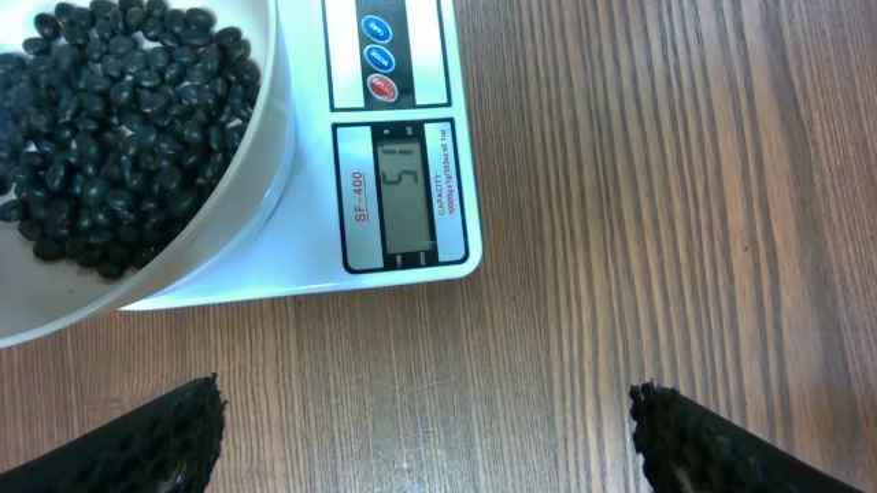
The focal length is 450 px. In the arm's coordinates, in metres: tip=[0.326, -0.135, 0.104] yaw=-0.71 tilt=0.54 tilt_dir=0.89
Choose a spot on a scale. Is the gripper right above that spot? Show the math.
Scale: at (373, 226)
Spot straight below the gripper: (441, 337)
Error right in the picture ≈ -0.031 m
Error up in the picture ≈ 0.051 m
Picture right, in the arm's axes = (cos(yaw), sin(yaw)) = (cos(-0.71), sin(-0.71)) = (0.758, -0.652)
Picture up, in the arm's axes = (-sin(yaw), cos(yaw)) = (0.652, 0.758)
Move = error right × picture right + error up × picture up = -0.031 × (0.758, -0.652) + 0.051 × (0.652, 0.758) = (0.010, 0.059) m
Target = tip + move = (0.326, -0.135) + (0.010, 0.059) = (0.336, -0.076) m
Length of the move = √(0.010² + 0.059²) = 0.060 m
Lined up (within 0.02 m)? 0.060 ≥ 0.02, so no
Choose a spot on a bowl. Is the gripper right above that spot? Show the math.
Bowl: at (52, 293)
Spot straight below the gripper: (441, 337)
Error right in the picture ≈ -0.140 m
Error up in the picture ≈ 0.021 m
Picture right, in the arm's axes = (cos(yaw), sin(yaw)) = (cos(-0.71), sin(-0.71)) = (0.758, -0.652)
Picture up, in the arm's axes = (-sin(yaw), cos(yaw)) = (0.652, 0.758)
Move = error right × picture right + error up × picture up = -0.140 × (0.758, -0.652) + 0.021 × (0.652, 0.758) = (-0.092, 0.107) m
Target = tip + move = (0.326, -0.135) + (-0.092, 0.107) = (0.234, -0.028) m
Length of the move = √((-0.092)² + 0.107²) = 0.141 m
Lined up (within 0.02 m)? 0.141 ≥ 0.02, so no
